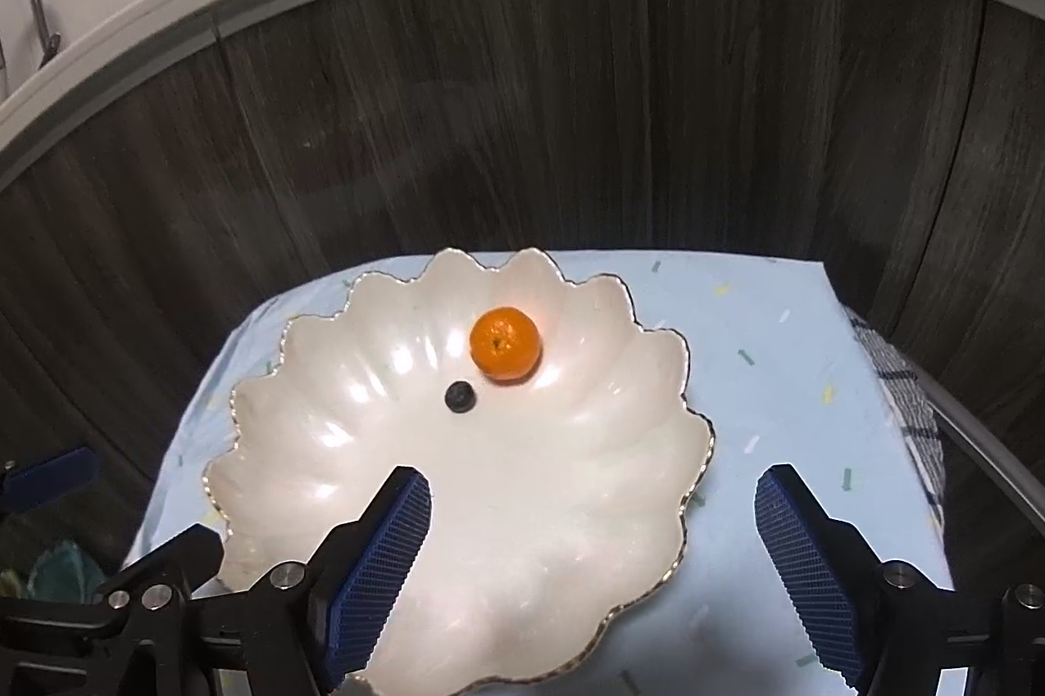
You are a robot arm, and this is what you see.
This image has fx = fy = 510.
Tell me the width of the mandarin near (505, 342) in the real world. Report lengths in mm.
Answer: 46 mm
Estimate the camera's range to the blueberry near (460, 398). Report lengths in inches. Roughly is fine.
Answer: 13 in
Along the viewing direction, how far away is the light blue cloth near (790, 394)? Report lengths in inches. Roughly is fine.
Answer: 12 in
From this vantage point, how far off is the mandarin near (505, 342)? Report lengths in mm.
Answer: 315 mm
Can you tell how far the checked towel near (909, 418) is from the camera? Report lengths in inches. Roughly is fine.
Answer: 12 in
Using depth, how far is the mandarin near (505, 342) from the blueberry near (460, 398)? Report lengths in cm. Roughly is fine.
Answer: 5 cm
